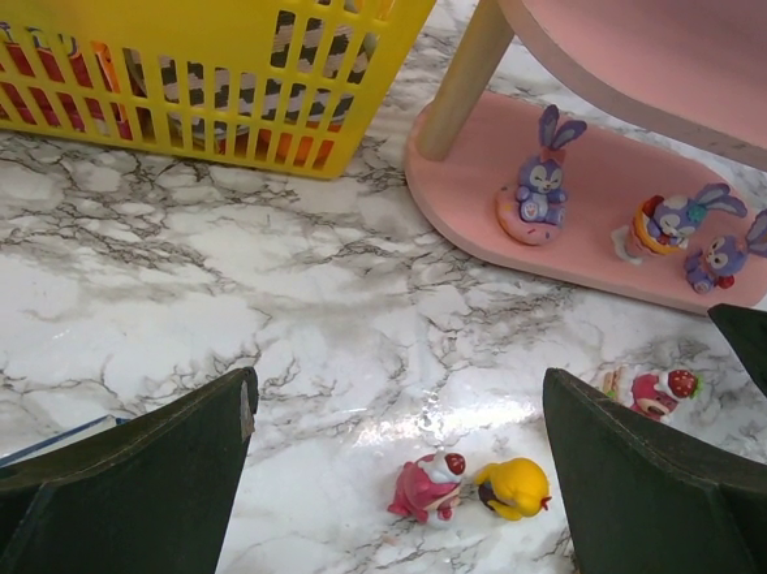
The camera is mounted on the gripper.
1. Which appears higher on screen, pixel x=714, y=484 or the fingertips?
the fingertips
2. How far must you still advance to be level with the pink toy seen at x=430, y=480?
around 0.04 m
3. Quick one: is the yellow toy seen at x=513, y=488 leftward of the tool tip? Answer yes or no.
no
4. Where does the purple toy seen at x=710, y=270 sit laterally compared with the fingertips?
0.27 m to the right
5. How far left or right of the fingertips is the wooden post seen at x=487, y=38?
0.05 m to the right
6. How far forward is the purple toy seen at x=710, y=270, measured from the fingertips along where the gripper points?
around 0.24 m
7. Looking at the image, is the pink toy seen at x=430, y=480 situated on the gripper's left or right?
right
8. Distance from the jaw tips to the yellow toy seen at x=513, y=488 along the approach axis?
around 0.04 m
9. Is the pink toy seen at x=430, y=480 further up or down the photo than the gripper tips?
down
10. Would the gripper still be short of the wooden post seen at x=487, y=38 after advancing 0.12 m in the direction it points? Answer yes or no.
yes
